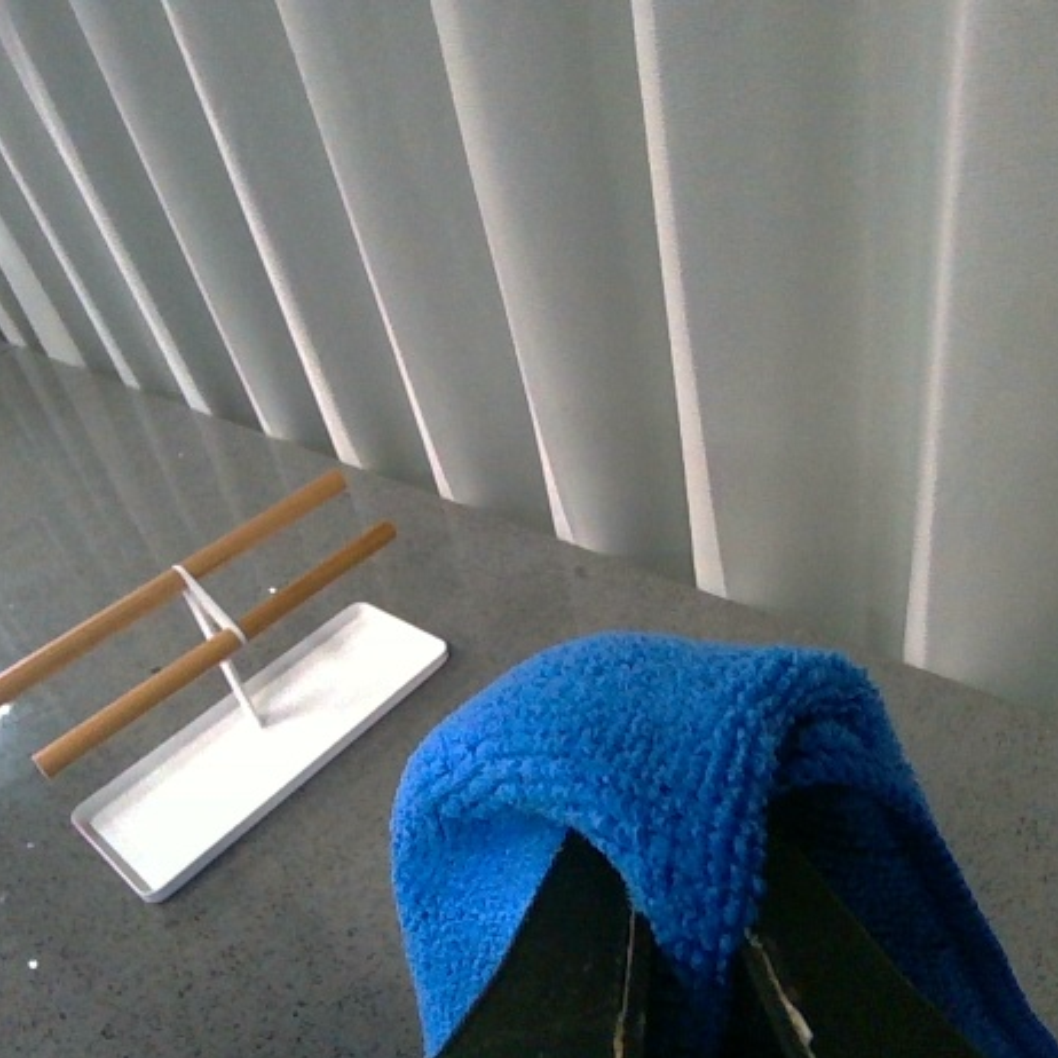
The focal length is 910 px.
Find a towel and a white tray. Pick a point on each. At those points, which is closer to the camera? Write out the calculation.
Towel: at (656, 745), depth ≈ 8.4 cm
White tray: at (223, 772), depth ≈ 60.6 cm
Depths: 8.4 < 60.6
Answer: towel
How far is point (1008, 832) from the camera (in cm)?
47.3
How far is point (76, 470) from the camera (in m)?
1.102
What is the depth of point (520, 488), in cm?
80.5
